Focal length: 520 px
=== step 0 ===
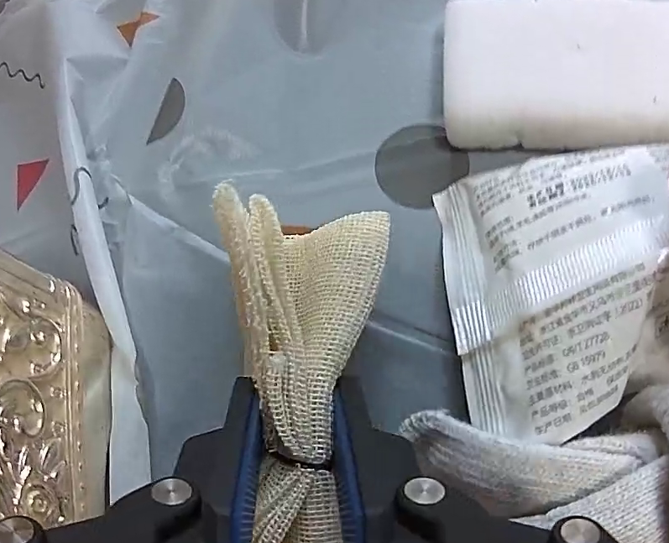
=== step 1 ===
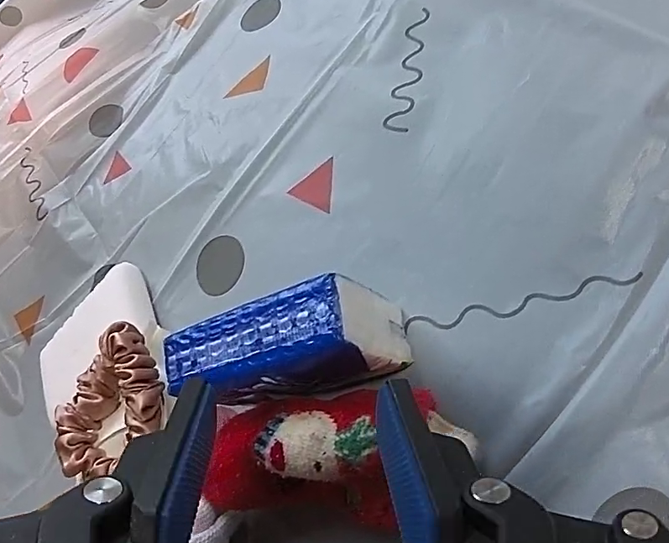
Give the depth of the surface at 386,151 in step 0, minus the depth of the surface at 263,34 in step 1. -12.6 centimeters
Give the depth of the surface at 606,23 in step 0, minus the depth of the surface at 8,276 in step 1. -18.1 centimeters
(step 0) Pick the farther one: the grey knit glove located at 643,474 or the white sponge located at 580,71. The white sponge
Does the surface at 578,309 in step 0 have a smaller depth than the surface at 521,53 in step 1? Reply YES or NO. YES
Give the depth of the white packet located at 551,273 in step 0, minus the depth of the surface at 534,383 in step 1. -4.9 centimeters
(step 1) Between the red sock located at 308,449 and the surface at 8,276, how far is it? 28.9 centimeters
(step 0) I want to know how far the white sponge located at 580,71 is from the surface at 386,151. 6.9 centimeters
